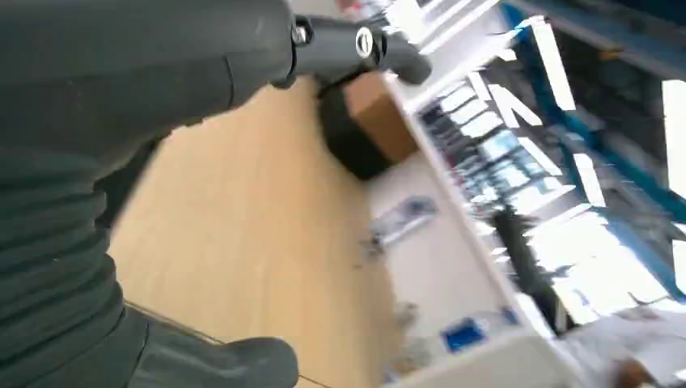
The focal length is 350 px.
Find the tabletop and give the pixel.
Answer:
[243, 227]

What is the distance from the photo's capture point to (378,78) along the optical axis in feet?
3.205

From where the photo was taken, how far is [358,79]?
105.3cm
